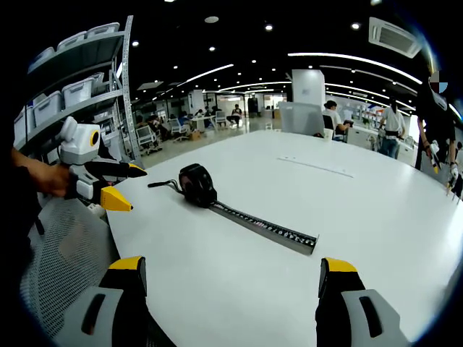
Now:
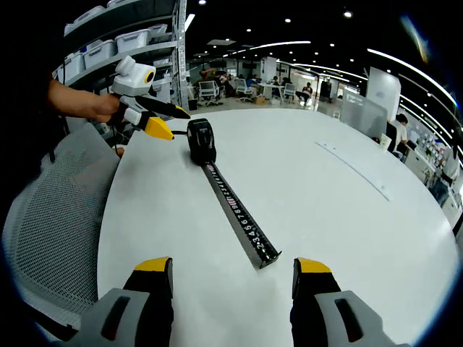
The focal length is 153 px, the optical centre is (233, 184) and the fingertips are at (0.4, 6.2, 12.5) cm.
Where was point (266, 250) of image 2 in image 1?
[308, 240]
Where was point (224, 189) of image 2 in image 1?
[245, 218]
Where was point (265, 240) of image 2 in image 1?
[303, 235]
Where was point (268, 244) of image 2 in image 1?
[306, 236]
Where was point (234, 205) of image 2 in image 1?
[264, 225]
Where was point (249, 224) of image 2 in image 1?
[284, 232]
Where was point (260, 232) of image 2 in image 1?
[296, 232]
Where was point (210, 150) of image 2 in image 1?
[211, 191]
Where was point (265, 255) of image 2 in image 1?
[310, 244]
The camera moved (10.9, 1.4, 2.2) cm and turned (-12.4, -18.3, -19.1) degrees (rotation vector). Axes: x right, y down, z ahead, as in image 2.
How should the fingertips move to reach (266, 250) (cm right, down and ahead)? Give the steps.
In image 1: (308, 240)
Lens distortion: too large to triangulate
Depth ≈ 15.8 cm
Right of the camera ≈ 3.7 cm
Down from the camera ≈ 7.4 cm
From the fingertips = (right, down, depth) - fingertips = (3.7, 7.4, 15.8) - (0.4, 6.2, 12.5) = (3.3, 1.2, 3.3) cm
Is that point where the fingertips would close? no
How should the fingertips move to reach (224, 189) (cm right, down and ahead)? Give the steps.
In image 1: (245, 218)
Lens distortion: small
Without the rotation = (245, 218) rotated by (12.4, 18.3, 19.1) degrees = (288, 196)
Shift in x = 288 - 224 = 64 px
Pixels from centre = 288 - 233 = 55 px
Depth = (focal length × move right - pixels from centre × move ahead) / shift = (153 × 10.9 - 55 × 2.2) / 64 = (1667.7 - 121) / 64 = 1546.7 / 64 = 24.2 cm
Right of the camera = (x - centre x) × depth / focal length = (224 - 233) × 24.2 / 153 = -1.4 cm
Down from the camera = (y - centre y) × depth / focal length = (189 - 184) × 24.2 / 153 = 0.8 cm
From the fingertips = (right, down, depth) - fingertips = (-1.4, 0.8, 24.2) - (0.4, 6.2, 12.5) = (-1.8, -5.4, 11.7) cm
Is that point where the fingertips would close? no
